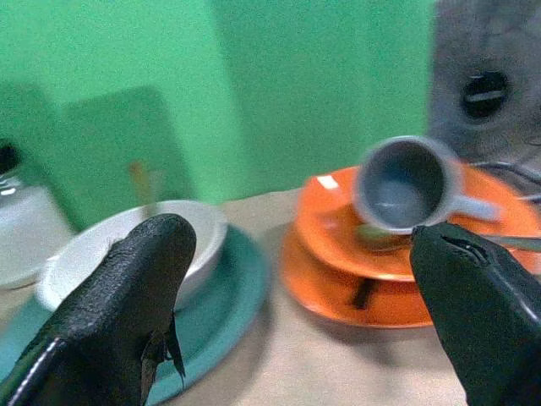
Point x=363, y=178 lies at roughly 318 millimetres from the camera.
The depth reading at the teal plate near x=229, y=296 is 303 millimetres.
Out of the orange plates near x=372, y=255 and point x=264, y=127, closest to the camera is the orange plates near x=372, y=255.
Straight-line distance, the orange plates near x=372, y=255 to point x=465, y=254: 242 millimetres.
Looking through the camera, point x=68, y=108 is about 408 millimetres away.
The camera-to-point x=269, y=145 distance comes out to 450 millimetres.
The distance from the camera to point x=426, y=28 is 403 millimetres.
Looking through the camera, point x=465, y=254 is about 77 millimetres away.
